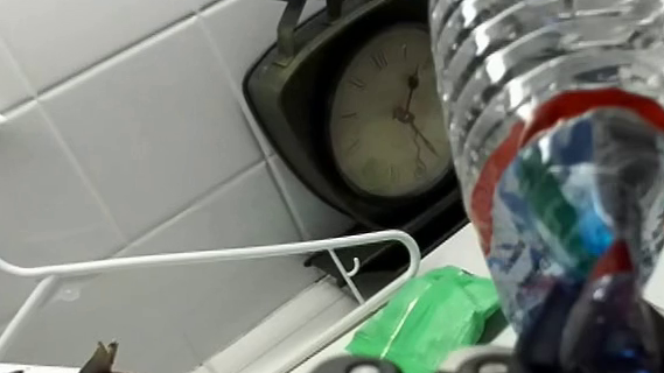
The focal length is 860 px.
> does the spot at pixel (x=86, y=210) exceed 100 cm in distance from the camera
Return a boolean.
false
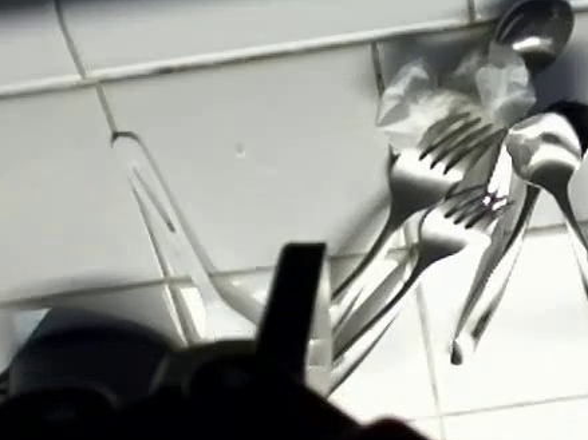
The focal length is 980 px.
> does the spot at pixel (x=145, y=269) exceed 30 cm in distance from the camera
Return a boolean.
true
